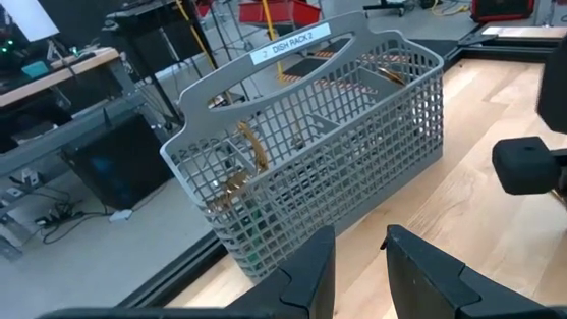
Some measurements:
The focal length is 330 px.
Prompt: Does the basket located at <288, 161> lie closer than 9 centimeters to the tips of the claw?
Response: No.

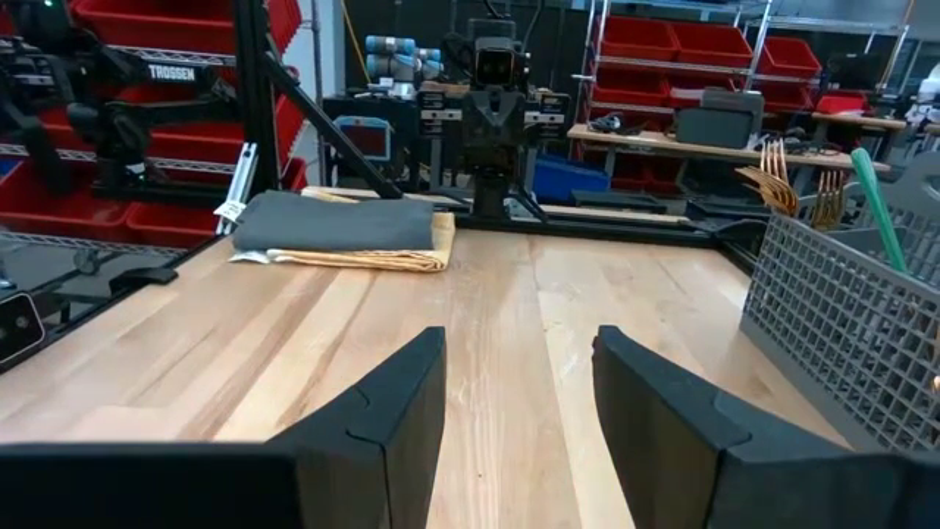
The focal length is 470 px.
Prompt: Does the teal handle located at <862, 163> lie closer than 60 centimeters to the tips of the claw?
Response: Yes.

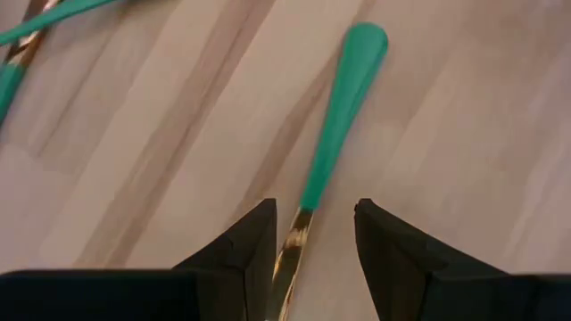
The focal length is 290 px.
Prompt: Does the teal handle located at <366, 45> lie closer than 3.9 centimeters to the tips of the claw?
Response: No.

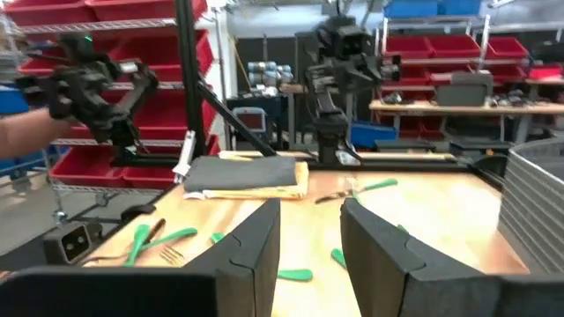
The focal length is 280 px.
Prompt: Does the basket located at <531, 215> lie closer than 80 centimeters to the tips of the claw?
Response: Yes.

